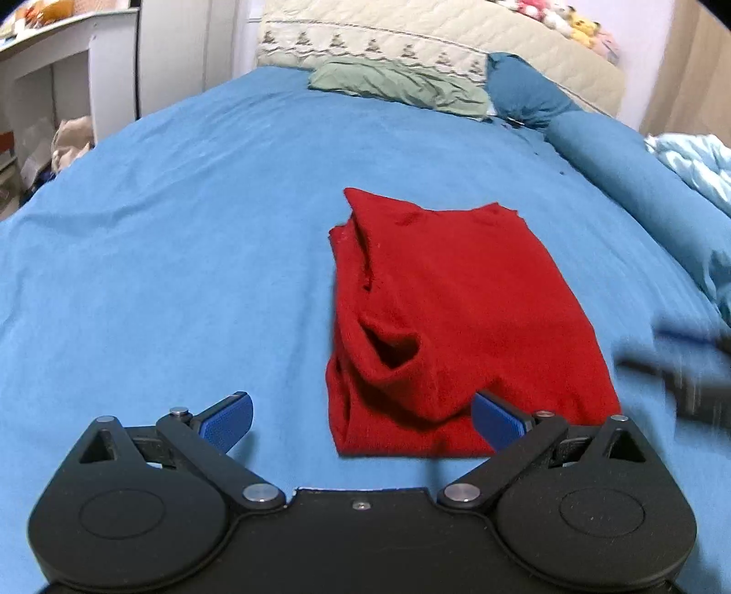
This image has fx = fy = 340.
Q1. Pixel x=255, y=41 is it farther from camera than pixel x=238, y=160?
[A] Yes
[B] No
A1. [A] Yes

Q2. depth of pixel x=594, y=214
[A] 1.274 metres
[B] 0.835 metres
[C] 0.547 metres
[D] 1.943 metres
A2. [C] 0.547 metres

Q3. In this picture, how far from the camera is pixel x=475, y=144?
[A] 0.710 metres
[B] 0.417 metres
A3. [A] 0.710 metres

